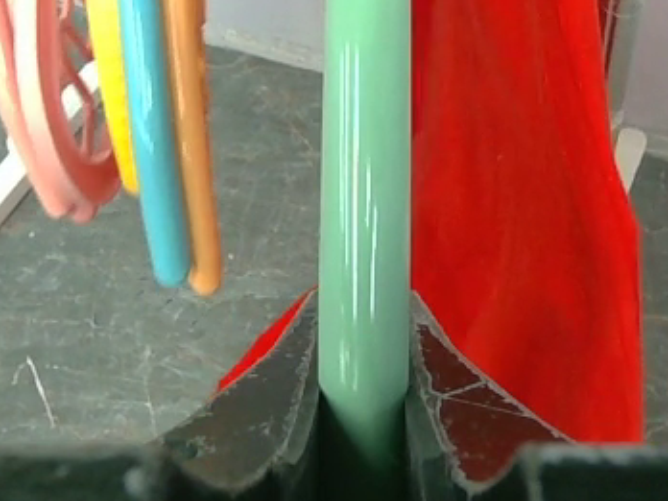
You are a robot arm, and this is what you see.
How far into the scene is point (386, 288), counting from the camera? 9.6 centimeters
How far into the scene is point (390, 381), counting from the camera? 9.5 centimeters
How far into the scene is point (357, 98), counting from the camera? 9.8 centimeters
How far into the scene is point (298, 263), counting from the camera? 66.0 centimeters
